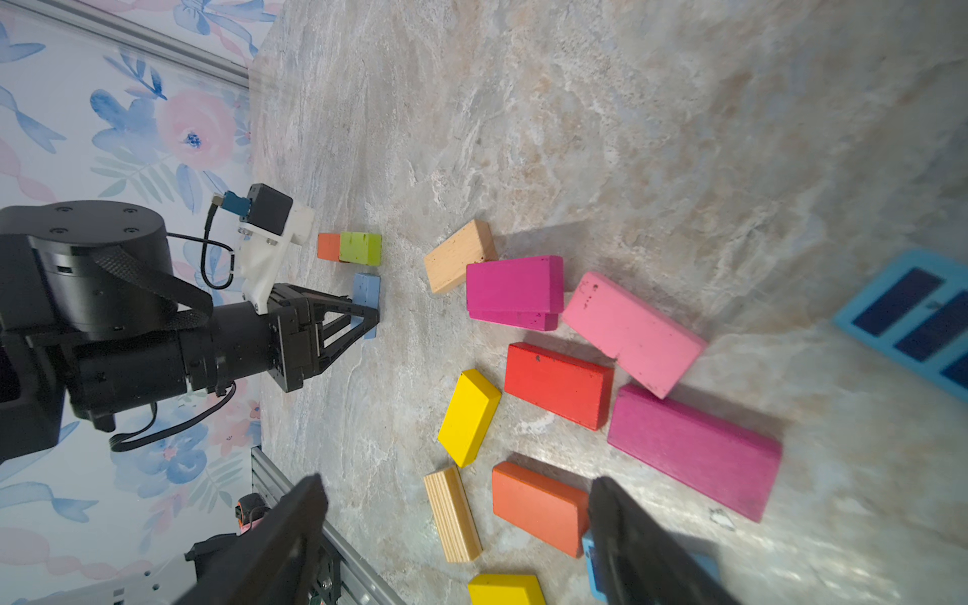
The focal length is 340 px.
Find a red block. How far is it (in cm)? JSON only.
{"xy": [566, 385], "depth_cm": 18.8}
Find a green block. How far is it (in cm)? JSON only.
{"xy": [361, 246], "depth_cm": 34.2}
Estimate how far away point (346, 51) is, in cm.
38.5
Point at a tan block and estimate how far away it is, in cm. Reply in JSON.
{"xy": [469, 246], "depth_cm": 23.9}
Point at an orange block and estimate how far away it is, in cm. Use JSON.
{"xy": [536, 502], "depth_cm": 20.5}
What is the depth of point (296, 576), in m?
0.08
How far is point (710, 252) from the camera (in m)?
0.15
